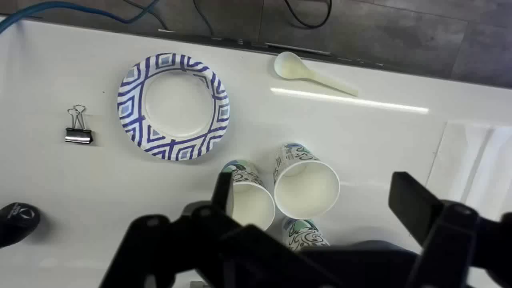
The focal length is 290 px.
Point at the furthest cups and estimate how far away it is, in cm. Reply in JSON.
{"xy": [304, 237], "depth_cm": 44.9}
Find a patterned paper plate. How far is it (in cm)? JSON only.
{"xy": [174, 105], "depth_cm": 43.7}
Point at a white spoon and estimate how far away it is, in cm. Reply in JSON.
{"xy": [308, 72], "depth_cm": 43.8}
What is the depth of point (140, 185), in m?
0.476
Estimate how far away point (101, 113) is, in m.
0.431
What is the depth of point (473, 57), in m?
1.402
